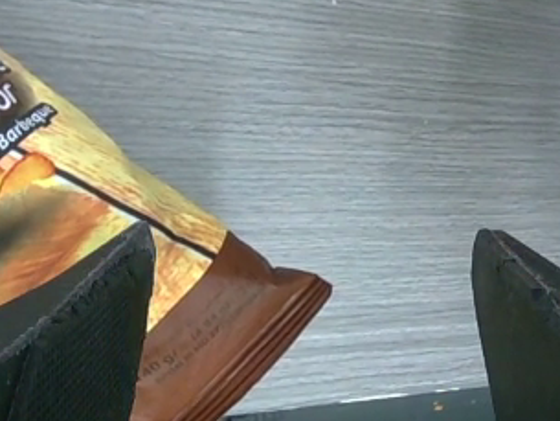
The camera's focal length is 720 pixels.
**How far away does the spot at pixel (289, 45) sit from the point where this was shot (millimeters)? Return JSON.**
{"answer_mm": 299}

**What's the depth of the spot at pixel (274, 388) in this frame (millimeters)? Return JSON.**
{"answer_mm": 304}

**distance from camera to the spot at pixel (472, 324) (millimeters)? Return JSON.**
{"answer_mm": 339}

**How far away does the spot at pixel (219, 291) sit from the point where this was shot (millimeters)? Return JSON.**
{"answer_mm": 212}

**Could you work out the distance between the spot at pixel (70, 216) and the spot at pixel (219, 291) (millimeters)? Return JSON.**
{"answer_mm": 48}

